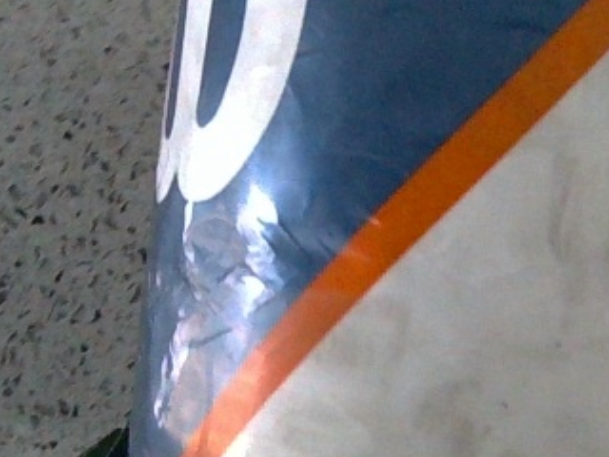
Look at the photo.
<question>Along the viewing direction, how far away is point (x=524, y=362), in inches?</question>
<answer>About 2.5 inches.</answer>
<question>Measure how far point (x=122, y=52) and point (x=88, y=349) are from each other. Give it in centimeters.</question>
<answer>Close to 5.3 centimeters.</answer>
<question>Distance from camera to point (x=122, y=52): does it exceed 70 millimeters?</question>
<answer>yes</answer>
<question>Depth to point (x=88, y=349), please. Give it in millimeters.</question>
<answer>The depth is 137 millimeters.</answer>
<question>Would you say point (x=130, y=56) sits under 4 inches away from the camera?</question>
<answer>no</answer>
